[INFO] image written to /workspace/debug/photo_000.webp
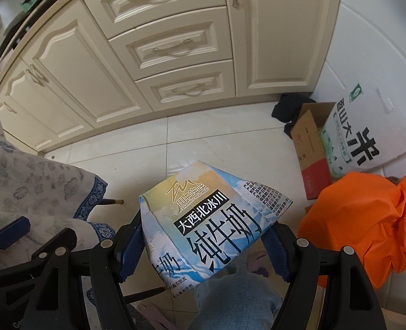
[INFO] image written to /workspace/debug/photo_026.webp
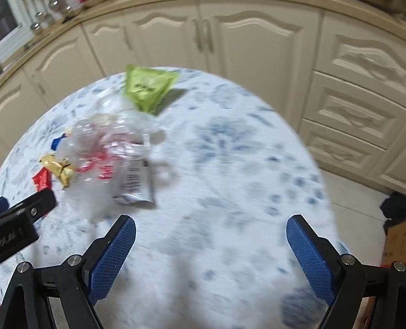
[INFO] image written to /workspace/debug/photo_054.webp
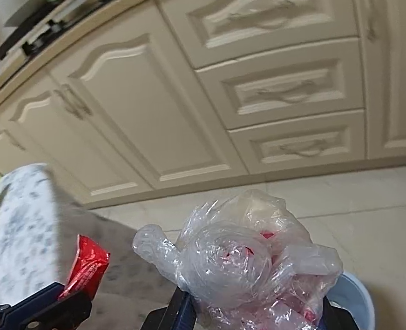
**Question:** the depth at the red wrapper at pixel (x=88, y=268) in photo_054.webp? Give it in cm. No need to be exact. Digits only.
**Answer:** 16

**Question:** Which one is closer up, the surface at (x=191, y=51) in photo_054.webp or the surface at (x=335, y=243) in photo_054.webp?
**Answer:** surface at (x=191, y=51) in photo_054.webp

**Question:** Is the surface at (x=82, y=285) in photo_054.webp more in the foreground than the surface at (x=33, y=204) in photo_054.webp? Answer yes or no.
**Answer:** Yes

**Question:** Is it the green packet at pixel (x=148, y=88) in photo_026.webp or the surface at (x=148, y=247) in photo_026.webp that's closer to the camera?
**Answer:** surface at (x=148, y=247) in photo_026.webp

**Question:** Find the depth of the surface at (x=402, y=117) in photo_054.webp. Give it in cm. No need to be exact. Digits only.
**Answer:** 66

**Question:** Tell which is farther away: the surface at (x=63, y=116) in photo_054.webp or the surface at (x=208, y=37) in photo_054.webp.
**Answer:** surface at (x=63, y=116) in photo_054.webp

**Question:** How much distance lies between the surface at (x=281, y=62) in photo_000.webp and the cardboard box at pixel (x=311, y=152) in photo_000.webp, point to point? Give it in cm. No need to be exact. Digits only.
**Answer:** 37

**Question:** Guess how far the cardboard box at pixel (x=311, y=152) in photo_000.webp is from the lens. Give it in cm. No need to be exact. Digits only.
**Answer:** 55

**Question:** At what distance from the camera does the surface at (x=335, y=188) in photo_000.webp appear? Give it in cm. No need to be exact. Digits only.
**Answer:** 30

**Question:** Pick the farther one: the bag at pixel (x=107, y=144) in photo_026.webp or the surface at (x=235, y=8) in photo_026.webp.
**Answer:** surface at (x=235, y=8) in photo_026.webp

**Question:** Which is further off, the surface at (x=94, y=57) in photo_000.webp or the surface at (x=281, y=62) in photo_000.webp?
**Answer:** surface at (x=281, y=62) in photo_000.webp

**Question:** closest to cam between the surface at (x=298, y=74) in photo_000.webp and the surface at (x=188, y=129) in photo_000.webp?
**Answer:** surface at (x=298, y=74) in photo_000.webp

